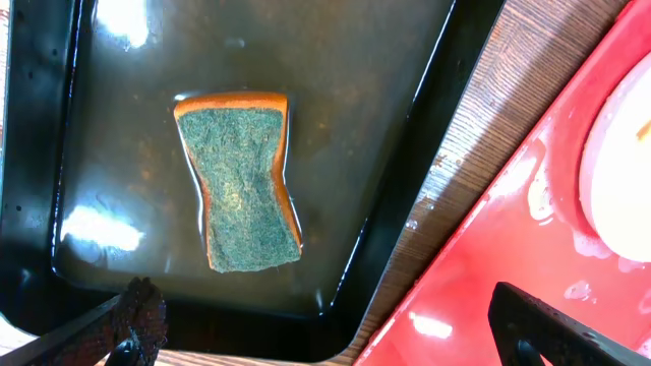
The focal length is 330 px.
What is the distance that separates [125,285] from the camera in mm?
203

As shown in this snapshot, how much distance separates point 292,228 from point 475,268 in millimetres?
155

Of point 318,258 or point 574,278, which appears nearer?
point 318,258

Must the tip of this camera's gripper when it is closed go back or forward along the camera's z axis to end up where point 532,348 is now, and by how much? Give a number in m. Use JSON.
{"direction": "back", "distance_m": 0.018}

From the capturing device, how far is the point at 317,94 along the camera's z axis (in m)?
0.186

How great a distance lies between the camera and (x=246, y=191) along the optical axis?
168 millimetres

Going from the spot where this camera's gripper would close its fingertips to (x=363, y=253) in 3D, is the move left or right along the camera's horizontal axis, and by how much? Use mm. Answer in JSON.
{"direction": "right", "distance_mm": 24}

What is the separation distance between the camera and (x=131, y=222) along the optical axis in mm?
191

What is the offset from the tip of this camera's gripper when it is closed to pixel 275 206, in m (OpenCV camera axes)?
(-0.027, -0.021, 0.080)

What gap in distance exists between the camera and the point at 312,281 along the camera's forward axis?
0.228 metres

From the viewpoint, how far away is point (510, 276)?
0.262 meters

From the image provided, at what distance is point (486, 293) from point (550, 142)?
0.411 feet

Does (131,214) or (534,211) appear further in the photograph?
(534,211)

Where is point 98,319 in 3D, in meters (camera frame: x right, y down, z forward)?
(-0.049, 0.029, 0.070)

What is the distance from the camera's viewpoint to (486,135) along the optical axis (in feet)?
0.711

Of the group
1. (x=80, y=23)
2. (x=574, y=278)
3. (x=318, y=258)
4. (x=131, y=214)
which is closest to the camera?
(x=80, y=23)

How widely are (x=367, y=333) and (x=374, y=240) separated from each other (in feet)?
0.311

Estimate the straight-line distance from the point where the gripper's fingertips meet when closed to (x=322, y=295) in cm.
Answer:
14.6

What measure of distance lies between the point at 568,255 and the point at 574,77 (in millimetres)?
145

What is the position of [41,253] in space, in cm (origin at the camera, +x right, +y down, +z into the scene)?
(-16.0, 3.9, 18.2)

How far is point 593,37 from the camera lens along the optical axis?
0.678ft

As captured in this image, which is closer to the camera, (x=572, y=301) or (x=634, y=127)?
(x=634, y=127)

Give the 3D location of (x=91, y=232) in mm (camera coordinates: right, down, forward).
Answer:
(-136, 28, 188)

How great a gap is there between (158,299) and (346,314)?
0.148 m

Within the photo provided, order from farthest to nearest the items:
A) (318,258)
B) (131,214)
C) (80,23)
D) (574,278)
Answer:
(574,278) → (318,258) → (131,214) → (80,23)

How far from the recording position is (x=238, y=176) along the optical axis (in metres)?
0.165

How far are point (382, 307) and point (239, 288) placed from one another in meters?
0.108
